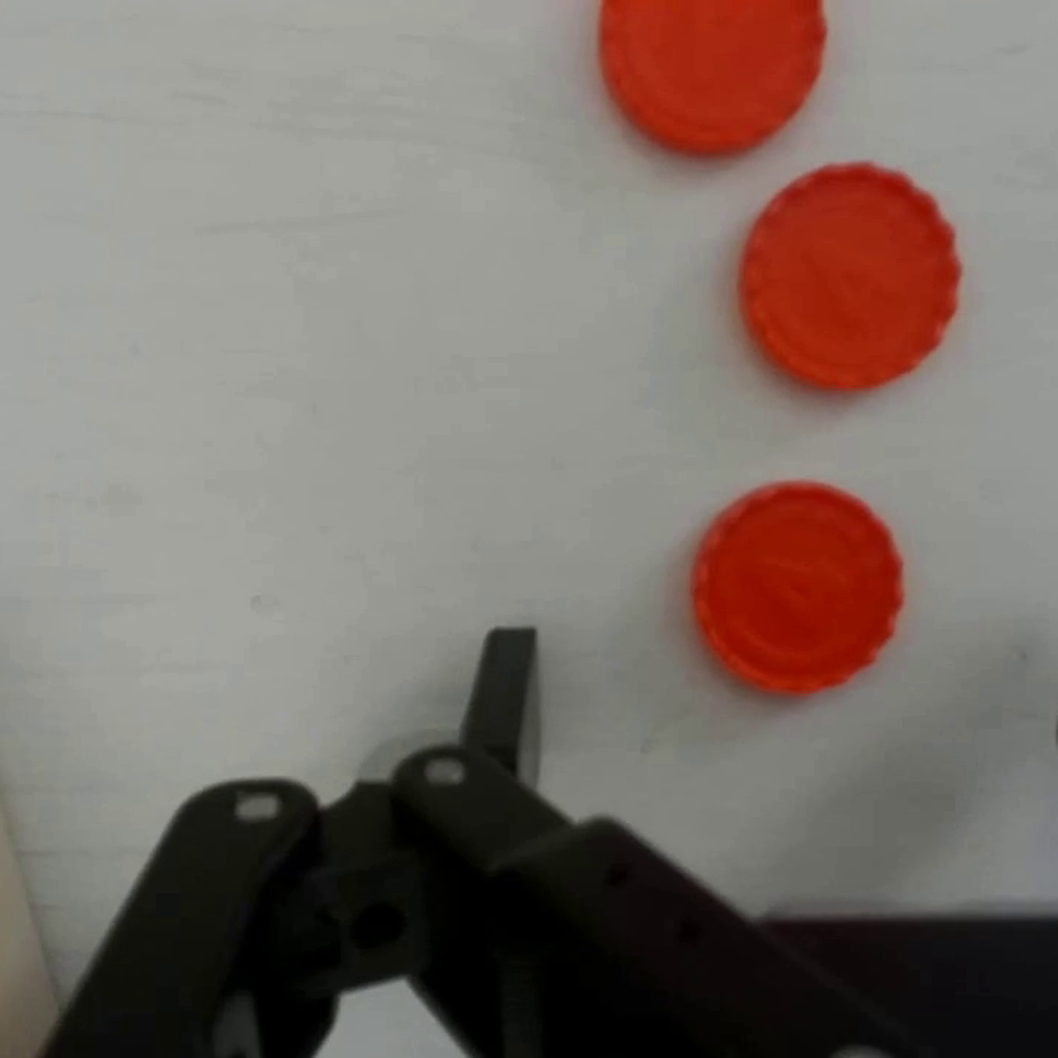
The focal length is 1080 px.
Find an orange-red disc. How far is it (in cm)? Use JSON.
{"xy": [710, 60], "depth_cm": 15.1}
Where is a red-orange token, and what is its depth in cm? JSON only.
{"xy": [801, 563], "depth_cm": 16.0}
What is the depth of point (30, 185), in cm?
14.8
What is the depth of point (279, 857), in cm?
10.1
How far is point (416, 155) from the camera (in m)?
0.152
